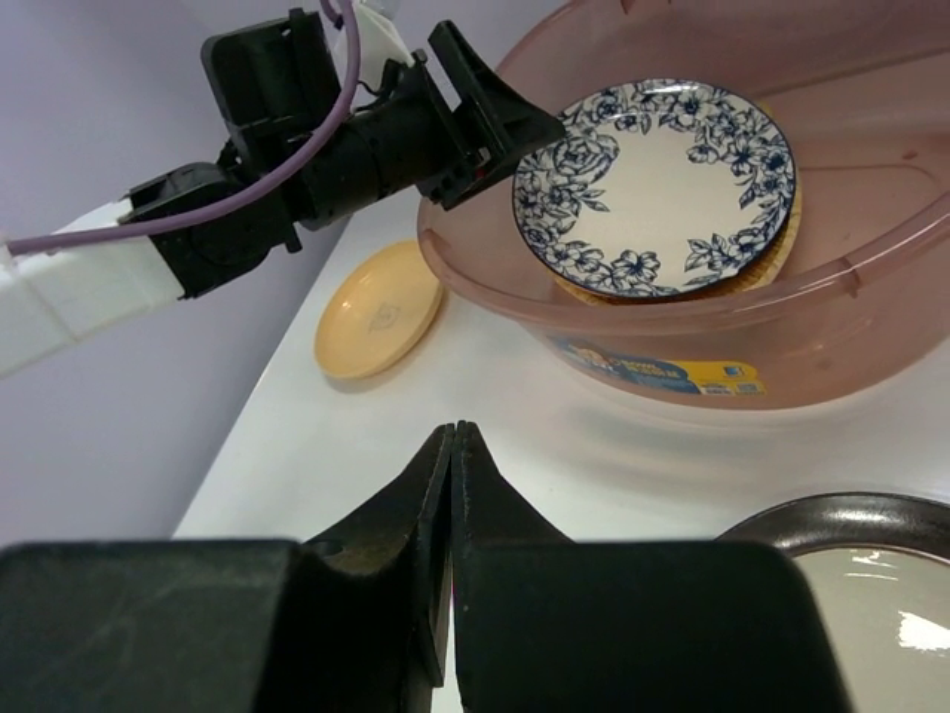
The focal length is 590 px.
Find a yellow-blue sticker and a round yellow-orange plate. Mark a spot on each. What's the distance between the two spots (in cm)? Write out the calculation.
Yellow-blue sticker: at (685, 378), depth ~ 35.7 cm
Round yellow-orange plate: at (383, 308), depth ~ 71.7 cm
Offset across the image ~ 25.2 cm
Depth offset = 71.7 - 35.7 = 36.0 cm
Distance = sqrt(offset across the image**2 + depth offset**2) = sqrt(25.2**2 + 36.0**2) = 43.9 cm
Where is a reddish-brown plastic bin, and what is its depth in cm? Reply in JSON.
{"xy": [849, 73], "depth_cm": 46.8}
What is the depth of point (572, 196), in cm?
48.0
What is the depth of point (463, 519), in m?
0.09
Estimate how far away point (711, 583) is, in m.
0.03
